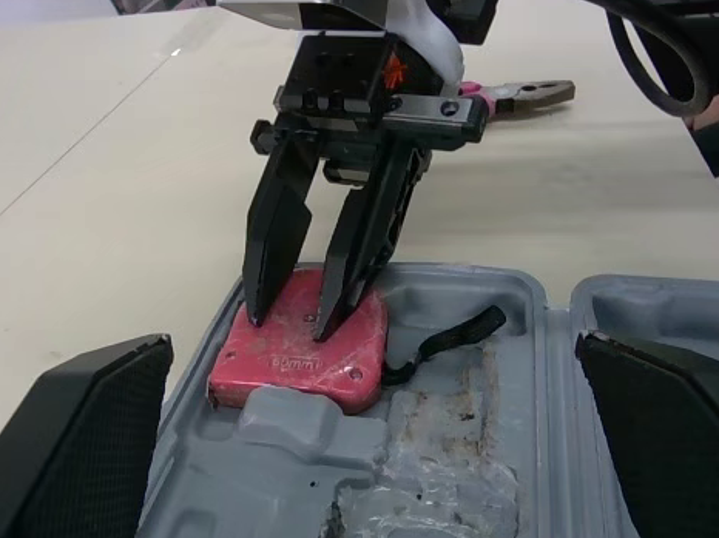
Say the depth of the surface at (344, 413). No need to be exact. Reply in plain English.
I'd estimate 201 millimeters.
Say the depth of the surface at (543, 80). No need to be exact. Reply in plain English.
I'd estimate 389 millimeters.
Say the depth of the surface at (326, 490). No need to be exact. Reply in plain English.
I'd estimate 176 millimeters.
